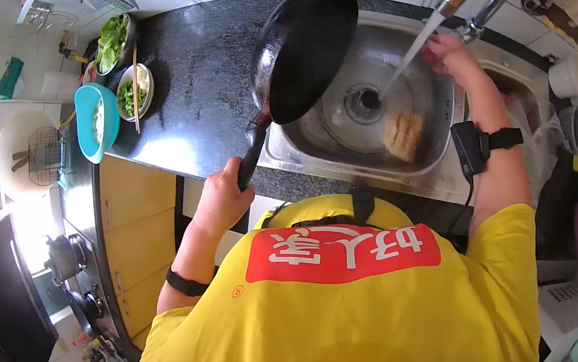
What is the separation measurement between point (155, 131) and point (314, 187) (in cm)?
49.1

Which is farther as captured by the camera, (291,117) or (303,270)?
(291,117)

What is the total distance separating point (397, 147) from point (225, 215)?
0.420 m

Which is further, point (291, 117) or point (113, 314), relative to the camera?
point (113, 314)

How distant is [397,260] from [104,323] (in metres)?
1.710

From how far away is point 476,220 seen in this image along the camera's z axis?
9.76 inches

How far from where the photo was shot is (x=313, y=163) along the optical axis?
19.94 inches

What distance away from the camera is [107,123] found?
56.6 cm

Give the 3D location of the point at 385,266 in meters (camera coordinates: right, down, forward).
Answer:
(0.090, 0.081, 0.201)

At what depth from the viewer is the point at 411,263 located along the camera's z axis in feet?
0.642

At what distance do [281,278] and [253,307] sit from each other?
3.8 cm

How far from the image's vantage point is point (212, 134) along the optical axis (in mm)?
567

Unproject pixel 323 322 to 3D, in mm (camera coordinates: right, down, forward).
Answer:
(27, 110, 162)

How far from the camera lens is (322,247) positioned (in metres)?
0.238

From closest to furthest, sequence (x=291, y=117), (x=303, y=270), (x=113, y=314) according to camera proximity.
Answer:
(x=303, y=270)
(x=291, y=117)
(x=113, y=314)

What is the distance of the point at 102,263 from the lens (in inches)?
33.45

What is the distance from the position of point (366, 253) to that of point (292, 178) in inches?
12.37

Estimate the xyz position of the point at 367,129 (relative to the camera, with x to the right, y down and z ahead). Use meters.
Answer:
(0.210, -0.136, 0.607)

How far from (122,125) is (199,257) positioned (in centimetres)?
65.3

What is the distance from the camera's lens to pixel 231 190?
32.8cm

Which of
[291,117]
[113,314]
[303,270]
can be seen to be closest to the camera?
[303,270]

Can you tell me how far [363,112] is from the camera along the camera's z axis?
571 mm
